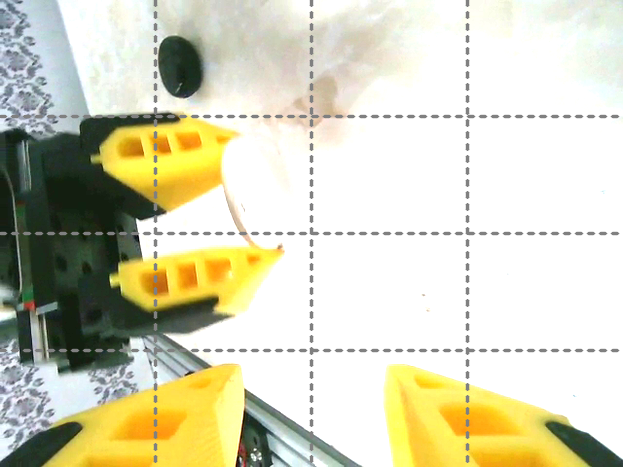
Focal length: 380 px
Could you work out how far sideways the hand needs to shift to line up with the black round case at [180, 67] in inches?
4.2 inches left
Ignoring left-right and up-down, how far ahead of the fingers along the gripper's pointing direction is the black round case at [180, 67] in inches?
10.8 inches
